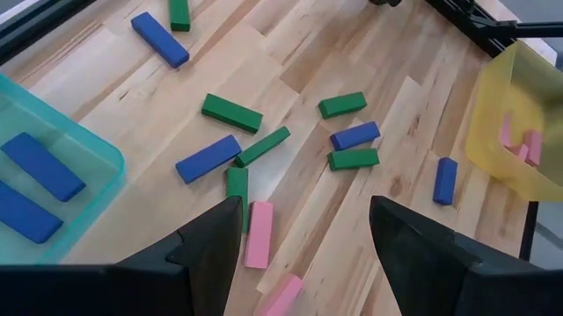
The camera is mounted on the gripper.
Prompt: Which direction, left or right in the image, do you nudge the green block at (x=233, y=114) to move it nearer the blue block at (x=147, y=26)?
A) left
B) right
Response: A

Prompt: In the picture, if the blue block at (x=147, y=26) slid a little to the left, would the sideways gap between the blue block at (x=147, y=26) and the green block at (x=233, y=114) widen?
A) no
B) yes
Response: B

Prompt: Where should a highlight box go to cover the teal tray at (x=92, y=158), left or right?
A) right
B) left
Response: B

